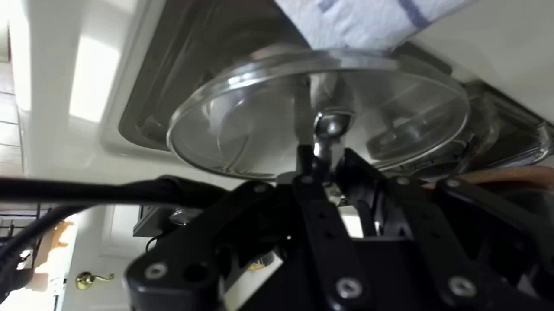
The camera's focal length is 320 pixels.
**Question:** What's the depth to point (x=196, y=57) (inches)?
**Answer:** 7.2 inches.

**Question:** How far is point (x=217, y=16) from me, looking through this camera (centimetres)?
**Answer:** 16.1 centimetres or so.

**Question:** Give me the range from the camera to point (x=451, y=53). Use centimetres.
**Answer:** Around 20.5 centimetres.

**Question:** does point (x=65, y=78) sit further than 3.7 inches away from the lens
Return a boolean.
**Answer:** True

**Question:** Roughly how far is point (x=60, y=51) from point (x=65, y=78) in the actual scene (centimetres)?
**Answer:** I get 2.3 centimetres.

